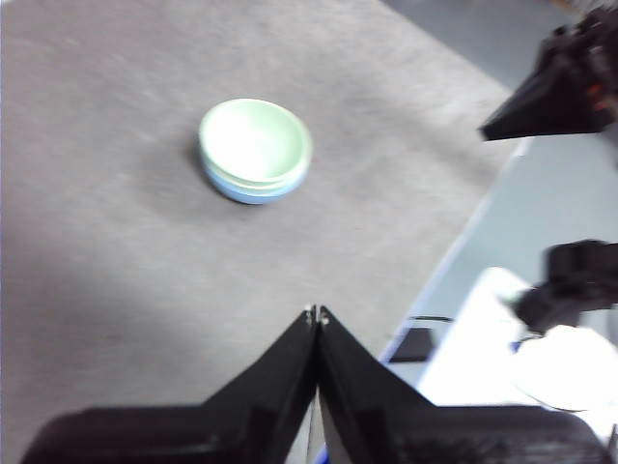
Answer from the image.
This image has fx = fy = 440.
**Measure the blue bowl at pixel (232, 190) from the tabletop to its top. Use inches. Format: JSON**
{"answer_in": 1.7}

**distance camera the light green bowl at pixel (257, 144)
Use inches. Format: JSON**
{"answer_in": 25.3}

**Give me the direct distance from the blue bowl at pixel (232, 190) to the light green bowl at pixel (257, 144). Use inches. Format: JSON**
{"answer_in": 3.9}

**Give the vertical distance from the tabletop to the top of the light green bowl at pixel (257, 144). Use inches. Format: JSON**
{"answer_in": 2.7}

